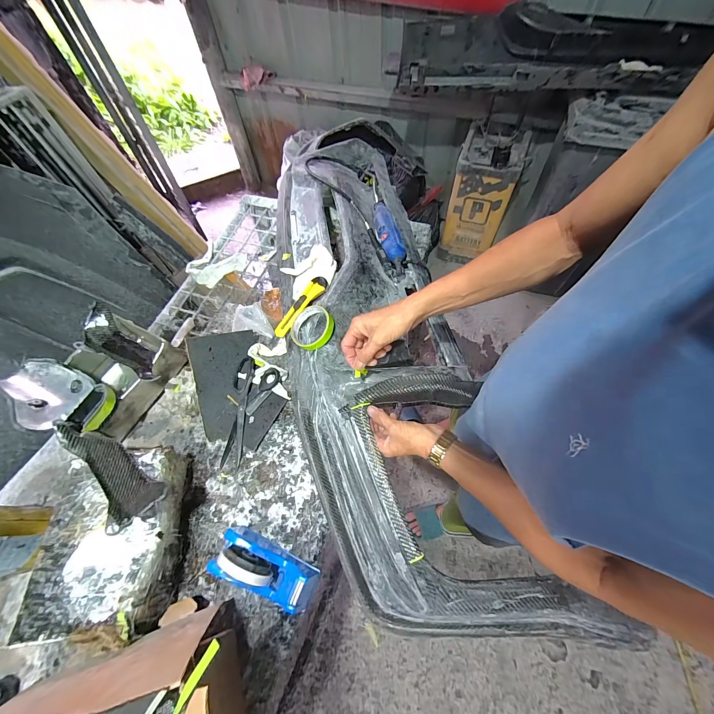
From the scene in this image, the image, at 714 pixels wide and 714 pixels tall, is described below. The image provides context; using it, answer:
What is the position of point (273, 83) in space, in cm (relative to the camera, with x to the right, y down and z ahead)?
(-48.8, -159.8, 179.0)

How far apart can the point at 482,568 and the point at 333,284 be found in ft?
3.838

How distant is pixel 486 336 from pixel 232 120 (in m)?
2.190

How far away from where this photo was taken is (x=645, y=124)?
1.014 metres

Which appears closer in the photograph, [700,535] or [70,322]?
[700,535]

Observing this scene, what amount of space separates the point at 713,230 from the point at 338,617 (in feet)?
4.497

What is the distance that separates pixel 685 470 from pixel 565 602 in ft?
1.202

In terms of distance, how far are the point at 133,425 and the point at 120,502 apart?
0.766ft

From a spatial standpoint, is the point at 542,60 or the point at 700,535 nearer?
the point at 700,535

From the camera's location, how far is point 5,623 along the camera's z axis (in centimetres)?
51.4

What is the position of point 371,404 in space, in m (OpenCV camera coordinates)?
(0.024, 0.080, 0.519)

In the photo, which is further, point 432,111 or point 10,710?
point 432,111

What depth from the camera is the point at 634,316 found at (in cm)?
22.4

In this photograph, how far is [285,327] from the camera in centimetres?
59.4

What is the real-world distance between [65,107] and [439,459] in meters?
1.844

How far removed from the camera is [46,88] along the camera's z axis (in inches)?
46.03

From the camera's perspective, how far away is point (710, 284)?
0.606 ft

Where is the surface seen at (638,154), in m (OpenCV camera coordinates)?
(0.258, -0.186, 0.281)

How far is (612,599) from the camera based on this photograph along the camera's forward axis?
299 mm

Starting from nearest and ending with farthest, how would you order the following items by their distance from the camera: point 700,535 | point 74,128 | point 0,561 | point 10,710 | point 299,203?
point 700,535
point 10,710
point 0,561
point 299,203
point 74,128

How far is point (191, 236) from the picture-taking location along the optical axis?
1.572 meters

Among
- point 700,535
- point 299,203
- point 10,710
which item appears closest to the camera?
point 700,535

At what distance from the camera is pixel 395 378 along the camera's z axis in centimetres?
52.2
